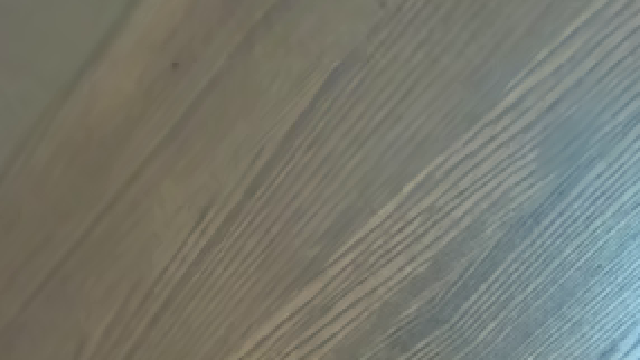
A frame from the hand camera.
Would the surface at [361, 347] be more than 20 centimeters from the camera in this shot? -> Yes
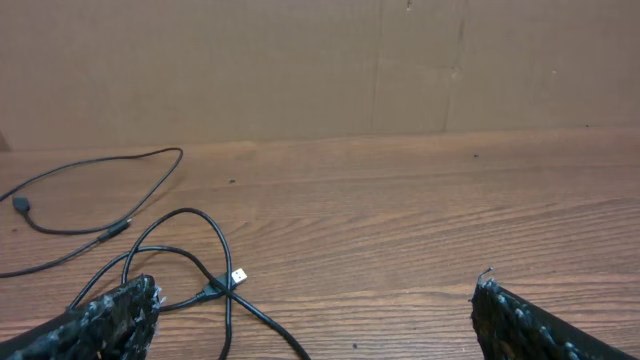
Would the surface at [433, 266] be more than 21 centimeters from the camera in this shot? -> Yes
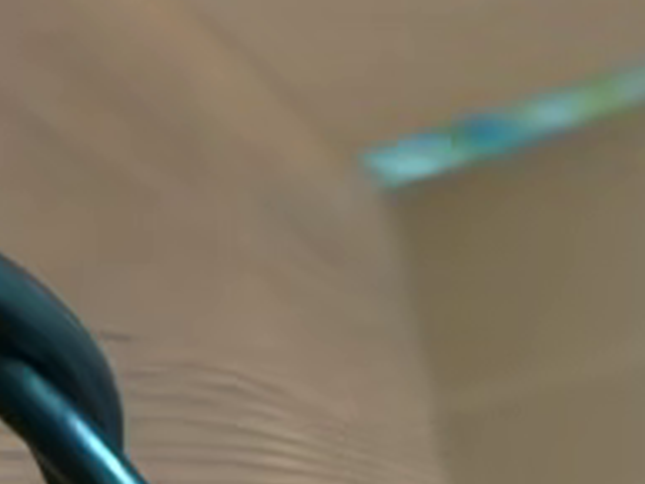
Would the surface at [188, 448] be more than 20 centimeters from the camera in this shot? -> Yes
